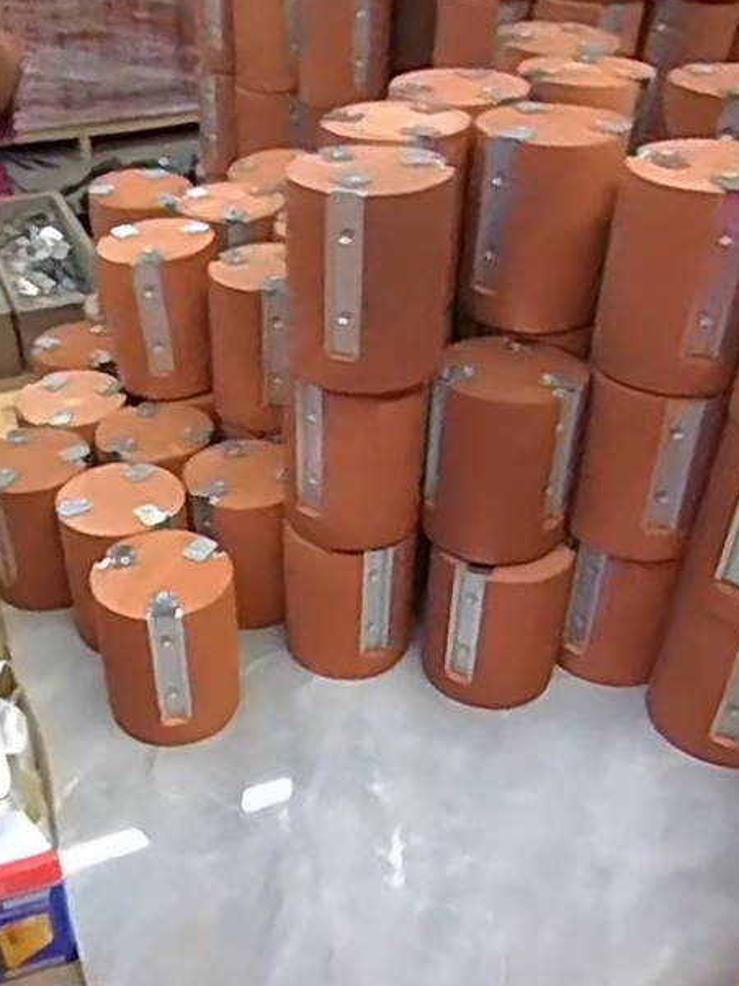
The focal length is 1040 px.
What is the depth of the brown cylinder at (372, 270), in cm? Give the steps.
Edge pixels: (372, 146), (372, 398)
Actual size ≈ 12.5 cm
Apparent size = 398 − 146 = 252 px
Distance from the camera = focal length × actual size / apparent size = 1040 × 12.5 / 252 = 51.6 cm
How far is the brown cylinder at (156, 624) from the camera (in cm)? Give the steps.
Edge pixels: (156, 530), (181, 747)
Actual size ≈ 12.7 cm
Apparent size = √((181 − 156)² + (747 − 530)²) = 218 px
Distance from the camera = focal length × actual size / apparent size = 1040 × 12.7 / 218 = 60.6 cm
